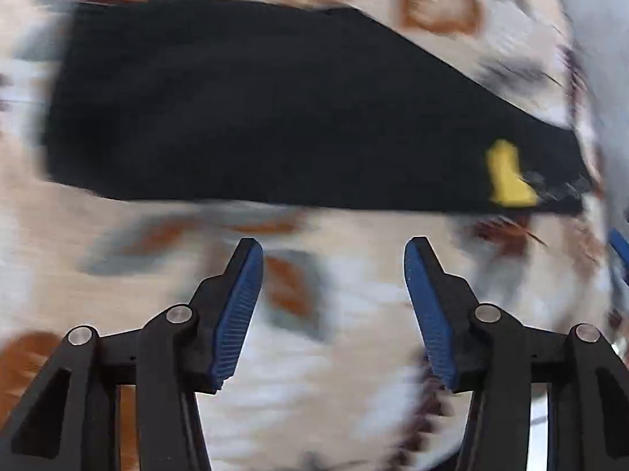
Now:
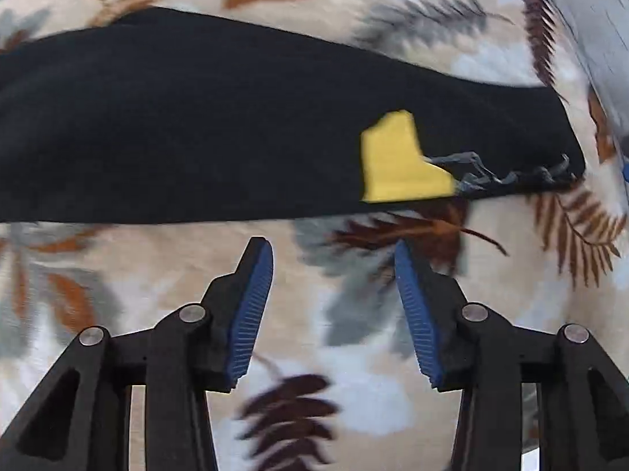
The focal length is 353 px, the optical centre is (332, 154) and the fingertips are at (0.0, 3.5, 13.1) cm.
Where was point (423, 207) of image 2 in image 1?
[511, 214]
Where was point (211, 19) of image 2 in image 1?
[399, 37]
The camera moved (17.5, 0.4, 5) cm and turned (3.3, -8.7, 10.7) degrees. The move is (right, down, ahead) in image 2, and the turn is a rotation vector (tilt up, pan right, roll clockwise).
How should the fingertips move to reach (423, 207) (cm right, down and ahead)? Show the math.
Match in image 1: (511, 214)
Lens distortion: too large to triangulate
Depth by eye ≈ 23.6 cm
Right of the camera ≈ 6.2 cm
Down from the camera ≈ 3.7 cm
From the fingertips = (right, down, depth) - fingertips = (6.2, 3.7, 23.6) - (0.0, 3.5, 13.1) = (6.2, 0.2, 10.5) cm
Would closing now pinch that exact spot? no
